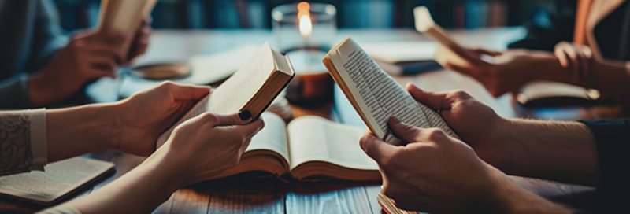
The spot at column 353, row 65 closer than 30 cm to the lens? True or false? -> false
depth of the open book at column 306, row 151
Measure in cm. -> 80.0 cm
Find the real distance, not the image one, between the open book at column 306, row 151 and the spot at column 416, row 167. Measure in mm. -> 205 mm
